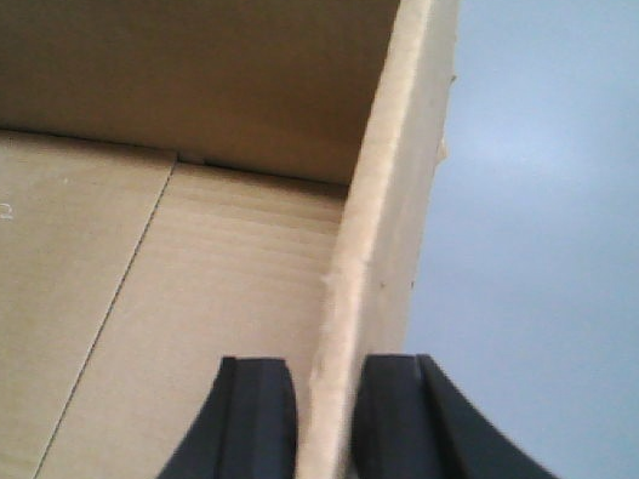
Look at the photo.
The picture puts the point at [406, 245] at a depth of 15.4 centimetres.
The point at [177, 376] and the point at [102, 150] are 15.1 centimetres apart.
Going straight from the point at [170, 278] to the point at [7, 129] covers 15.5 centimetres.
